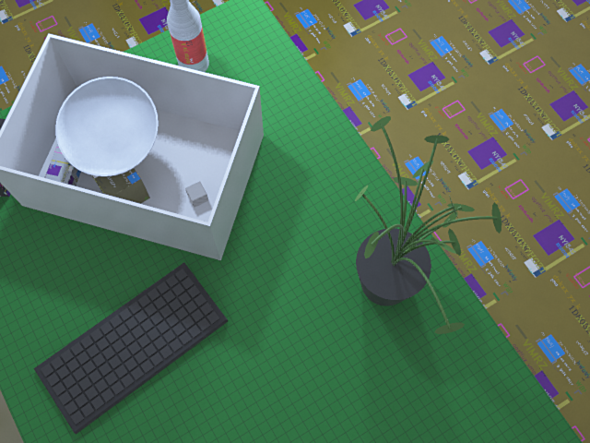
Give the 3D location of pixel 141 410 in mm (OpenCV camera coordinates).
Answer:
(-251, 308, 1124)

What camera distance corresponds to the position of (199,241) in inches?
45.18

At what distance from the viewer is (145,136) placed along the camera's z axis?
118.9cm

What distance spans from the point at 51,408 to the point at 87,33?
4.603 feet

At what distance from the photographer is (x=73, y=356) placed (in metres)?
1.139

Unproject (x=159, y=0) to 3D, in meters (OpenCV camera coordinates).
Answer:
(-0.435, -0.712, 2.220)

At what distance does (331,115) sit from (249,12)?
0.956 feet

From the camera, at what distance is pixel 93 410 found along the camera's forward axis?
43.60 inches

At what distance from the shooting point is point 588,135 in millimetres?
2045

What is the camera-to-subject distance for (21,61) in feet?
7.004

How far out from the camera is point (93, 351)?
114.2 centimetres

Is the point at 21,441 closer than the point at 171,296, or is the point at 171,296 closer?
the point at 171,296

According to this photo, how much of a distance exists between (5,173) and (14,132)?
87mm

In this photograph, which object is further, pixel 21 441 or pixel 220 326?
pixel 21 441

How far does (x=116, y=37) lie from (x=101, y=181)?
1.137m

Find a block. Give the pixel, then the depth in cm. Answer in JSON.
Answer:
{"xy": [196, 194], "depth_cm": 122.8}

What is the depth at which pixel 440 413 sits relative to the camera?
112.3 centimetres
